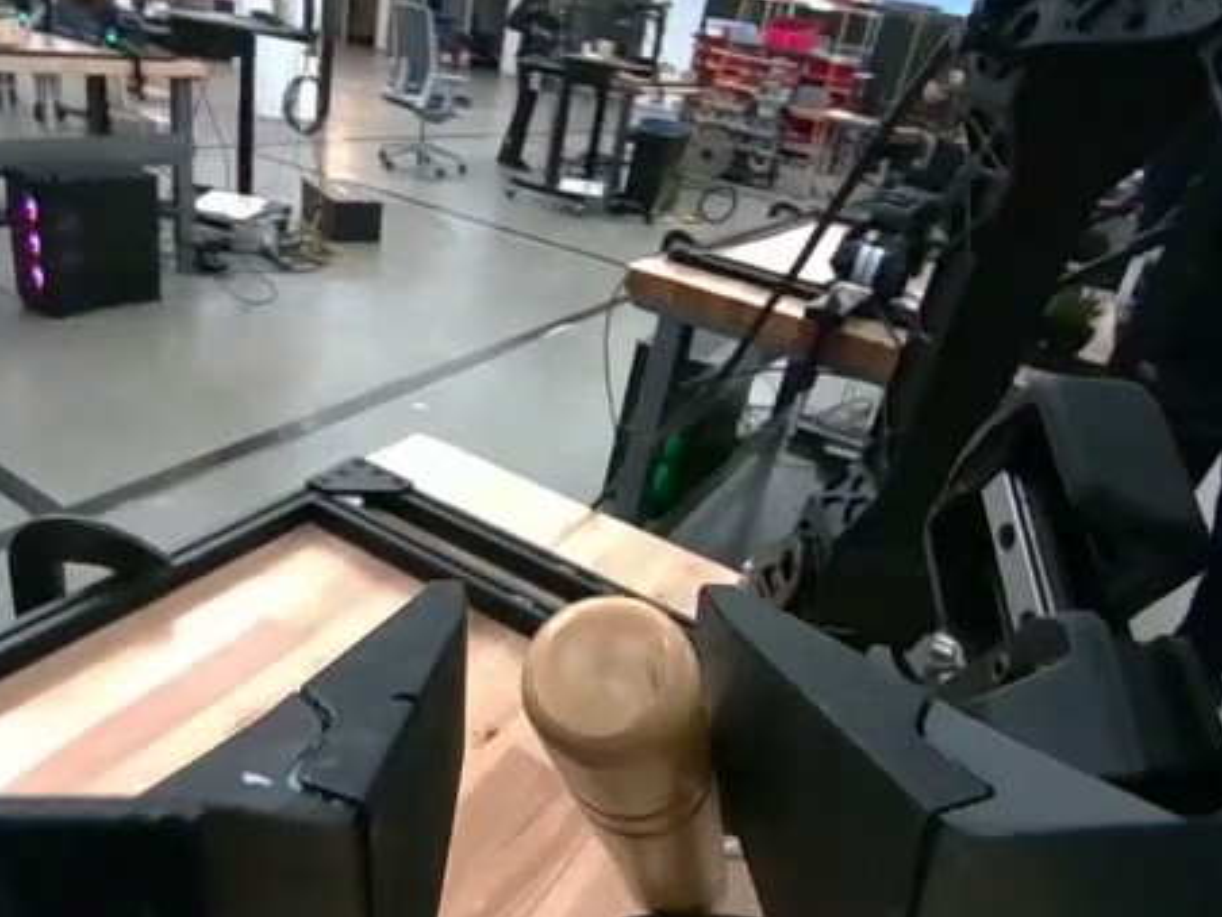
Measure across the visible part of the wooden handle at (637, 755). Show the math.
True size ≈ 1.6 cm
Edge pixels: (556, 766), (706, 746)
Size in the image = √((706 − 556)² + (766 − 746)²) = 151 px
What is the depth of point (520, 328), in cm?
401.9
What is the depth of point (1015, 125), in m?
0.34
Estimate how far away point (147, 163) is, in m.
3.63
